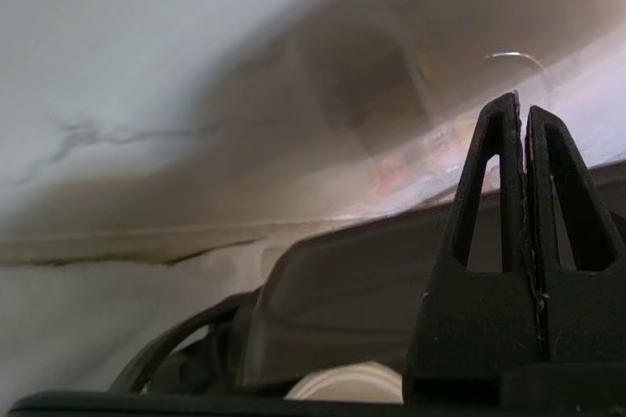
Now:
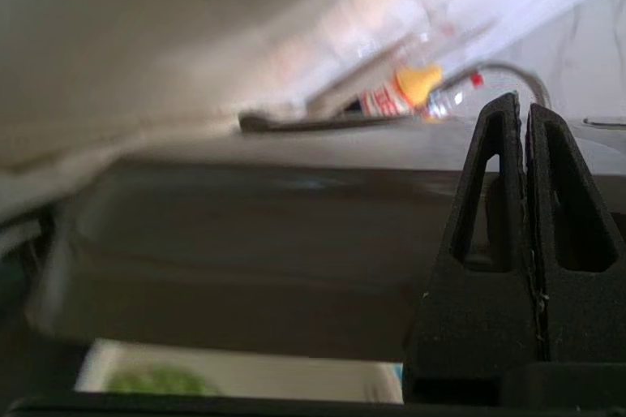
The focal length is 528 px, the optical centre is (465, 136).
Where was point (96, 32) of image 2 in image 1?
[265, 157]
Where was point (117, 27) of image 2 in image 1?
[281, 154]
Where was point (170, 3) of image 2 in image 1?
[325, 137]
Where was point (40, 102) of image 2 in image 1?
[204, 207]
